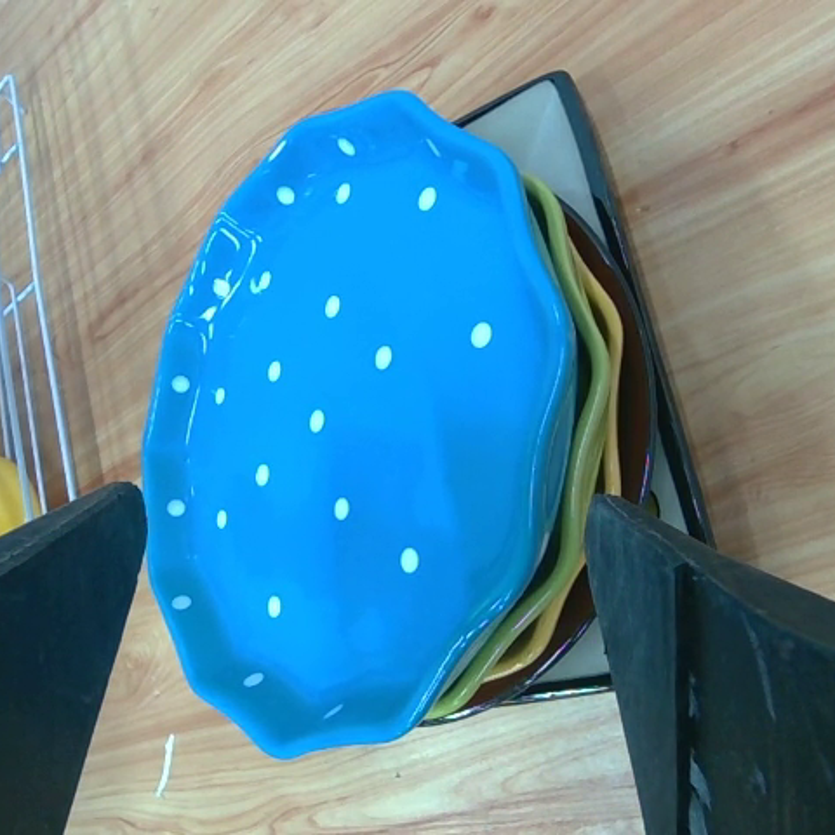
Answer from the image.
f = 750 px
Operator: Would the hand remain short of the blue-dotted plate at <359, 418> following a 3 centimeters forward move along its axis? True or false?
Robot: True.
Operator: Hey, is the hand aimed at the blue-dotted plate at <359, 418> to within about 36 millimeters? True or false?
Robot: False.
